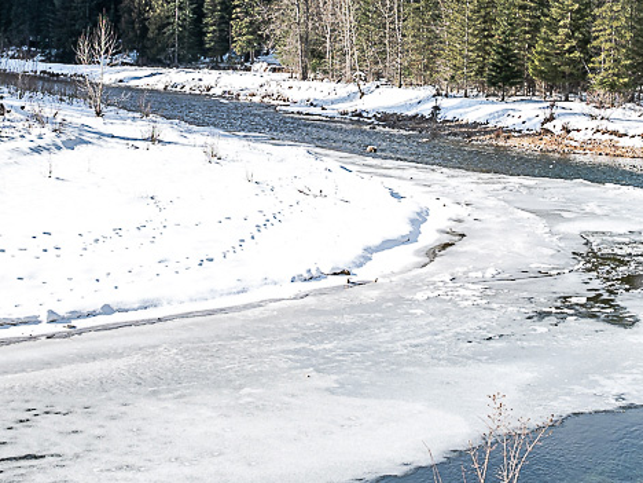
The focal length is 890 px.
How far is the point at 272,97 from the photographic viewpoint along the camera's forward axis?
64.0 meters

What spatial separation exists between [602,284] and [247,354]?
7.02m

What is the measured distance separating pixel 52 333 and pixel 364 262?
608 cm

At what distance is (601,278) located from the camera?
16106 millimetres

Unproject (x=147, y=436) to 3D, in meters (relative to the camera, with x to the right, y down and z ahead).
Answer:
(-1.68, 1.90, 9.48)

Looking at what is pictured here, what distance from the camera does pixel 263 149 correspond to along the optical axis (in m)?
27.9

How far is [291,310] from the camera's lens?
14.1m

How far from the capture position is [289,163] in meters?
24.4

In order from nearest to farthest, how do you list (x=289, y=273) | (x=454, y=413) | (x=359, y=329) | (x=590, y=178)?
(x=454, y=413)
(x=359, y=329)
(x=289, y=273)
(x=590, y=178)

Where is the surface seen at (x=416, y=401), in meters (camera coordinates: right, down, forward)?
(1.12, 1.78, 10.39)

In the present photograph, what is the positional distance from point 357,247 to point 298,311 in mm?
3854

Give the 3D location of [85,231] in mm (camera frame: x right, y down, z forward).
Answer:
(-4136, -233, 16668)

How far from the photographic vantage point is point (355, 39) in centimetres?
6916

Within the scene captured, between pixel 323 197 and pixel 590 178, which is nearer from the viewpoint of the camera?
pixel 323 197

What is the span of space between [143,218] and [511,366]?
8.89 metres

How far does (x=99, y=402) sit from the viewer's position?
10.4m

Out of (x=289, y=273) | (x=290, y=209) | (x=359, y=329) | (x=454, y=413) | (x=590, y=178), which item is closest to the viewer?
(x=454, y=413)

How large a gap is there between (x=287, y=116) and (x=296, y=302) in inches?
1448

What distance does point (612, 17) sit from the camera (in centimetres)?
4670

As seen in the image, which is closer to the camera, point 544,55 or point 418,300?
point 418,300

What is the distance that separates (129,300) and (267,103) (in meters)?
47.1

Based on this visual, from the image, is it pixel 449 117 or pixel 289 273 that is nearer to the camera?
pixel 289 273

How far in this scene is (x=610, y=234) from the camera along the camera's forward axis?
20.0 meters
